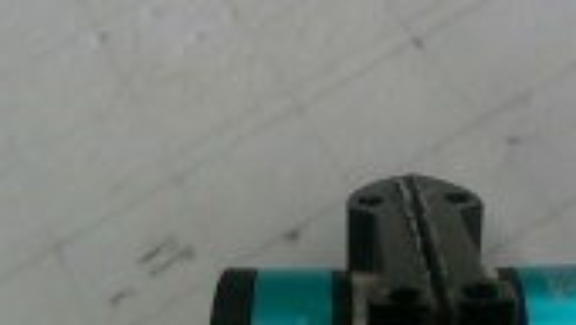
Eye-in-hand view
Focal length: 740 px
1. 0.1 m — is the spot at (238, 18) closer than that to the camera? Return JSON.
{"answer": false}
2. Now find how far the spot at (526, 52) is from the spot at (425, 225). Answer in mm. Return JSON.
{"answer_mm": 50}
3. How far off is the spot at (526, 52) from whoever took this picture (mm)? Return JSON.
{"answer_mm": 122}
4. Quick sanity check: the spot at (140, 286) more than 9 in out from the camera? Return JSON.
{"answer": false}
